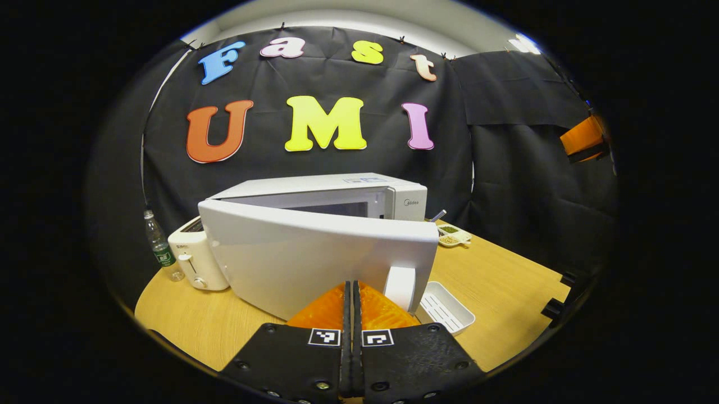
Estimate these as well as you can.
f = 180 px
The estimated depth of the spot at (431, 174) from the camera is 33.6 inches.
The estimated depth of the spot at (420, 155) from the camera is 32.7 inches.
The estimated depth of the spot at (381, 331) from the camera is 2.6 inches.
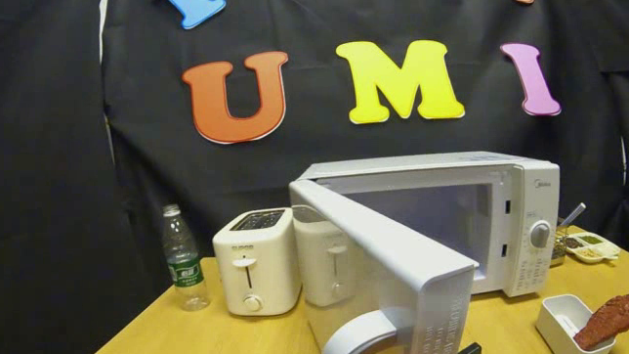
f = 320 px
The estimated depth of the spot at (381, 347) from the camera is 4.7 inches.
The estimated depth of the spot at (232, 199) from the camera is 32.8 inches.
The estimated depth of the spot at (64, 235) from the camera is 23.3 inches.
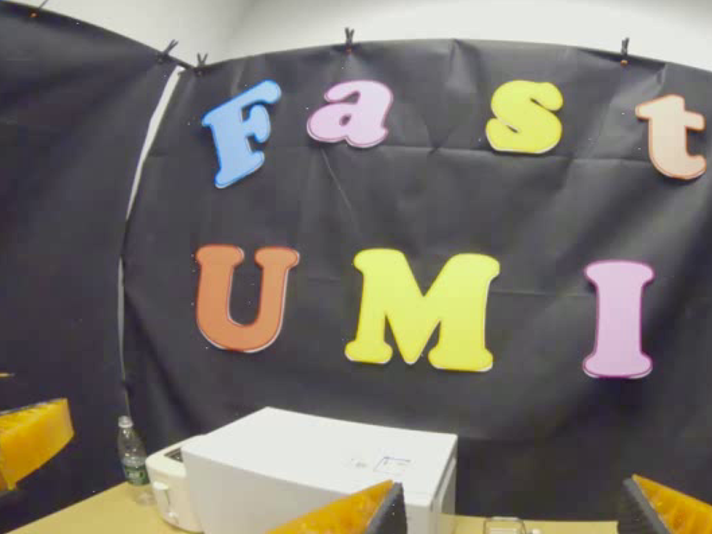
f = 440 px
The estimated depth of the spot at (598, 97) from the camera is 36.4 inches.
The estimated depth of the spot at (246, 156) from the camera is 46.3 inches.
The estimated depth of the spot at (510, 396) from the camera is 35.2 inches.
